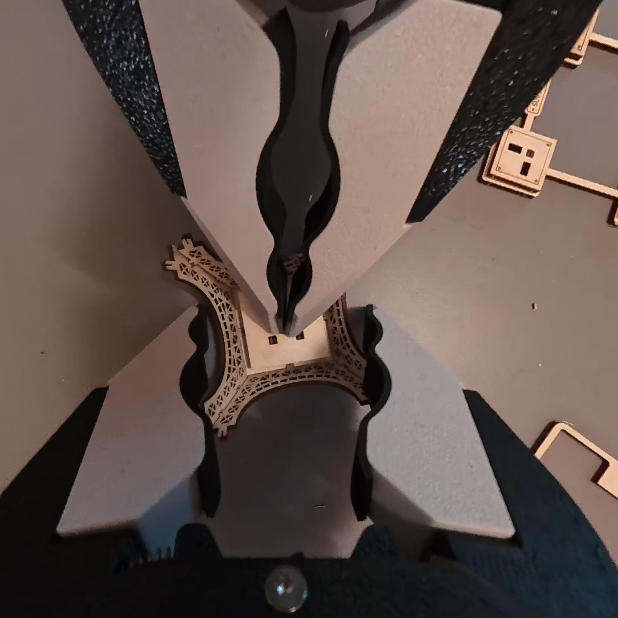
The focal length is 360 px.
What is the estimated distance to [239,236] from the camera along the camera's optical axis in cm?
9.9

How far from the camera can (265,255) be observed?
0.103m

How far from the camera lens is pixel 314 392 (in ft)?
0.503

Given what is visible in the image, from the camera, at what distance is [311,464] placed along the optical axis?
0.150m

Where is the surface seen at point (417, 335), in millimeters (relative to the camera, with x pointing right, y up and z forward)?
(47, -12, 159)

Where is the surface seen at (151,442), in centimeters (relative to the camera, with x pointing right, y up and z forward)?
(-3.3, -2.8, 7.1)

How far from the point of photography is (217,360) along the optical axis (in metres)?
0.151

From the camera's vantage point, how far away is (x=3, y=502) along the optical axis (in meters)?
0.058

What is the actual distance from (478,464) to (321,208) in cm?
7.1

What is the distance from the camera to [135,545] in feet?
0.187

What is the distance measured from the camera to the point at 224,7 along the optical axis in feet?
0.217

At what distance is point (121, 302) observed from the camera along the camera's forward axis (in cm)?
15.1

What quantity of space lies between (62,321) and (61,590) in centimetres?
12.8

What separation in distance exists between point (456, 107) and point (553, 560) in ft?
0.268

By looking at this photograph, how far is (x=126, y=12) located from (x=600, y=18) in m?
0.205

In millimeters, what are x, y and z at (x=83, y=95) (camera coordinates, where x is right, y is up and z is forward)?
(-98, 92, 158)
